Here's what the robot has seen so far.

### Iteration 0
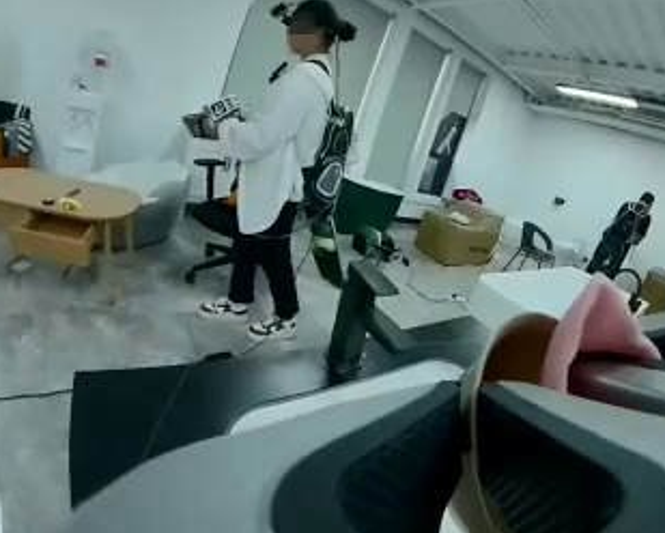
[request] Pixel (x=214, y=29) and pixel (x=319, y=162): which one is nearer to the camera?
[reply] Pixel (x=319, y=162)

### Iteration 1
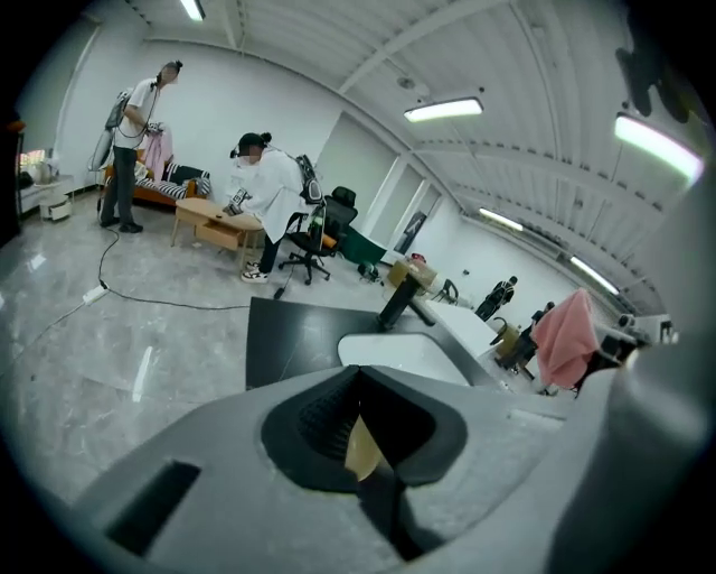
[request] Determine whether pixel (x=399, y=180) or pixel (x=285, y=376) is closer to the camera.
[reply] Pixel (x=285, y=376)
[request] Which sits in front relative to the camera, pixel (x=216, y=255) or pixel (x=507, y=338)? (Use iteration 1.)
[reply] Pixel (x=216, y=255)
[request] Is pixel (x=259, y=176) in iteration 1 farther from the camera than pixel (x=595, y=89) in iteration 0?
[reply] No
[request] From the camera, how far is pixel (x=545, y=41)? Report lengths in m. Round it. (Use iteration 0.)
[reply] 2.8 m
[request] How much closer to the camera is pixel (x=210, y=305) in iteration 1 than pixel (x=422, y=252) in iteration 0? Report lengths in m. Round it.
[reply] 2.5 m
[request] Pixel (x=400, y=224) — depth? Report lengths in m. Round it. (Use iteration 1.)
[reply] 4.3 m
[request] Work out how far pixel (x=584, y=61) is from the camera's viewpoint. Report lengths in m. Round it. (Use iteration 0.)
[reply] 2.7 m
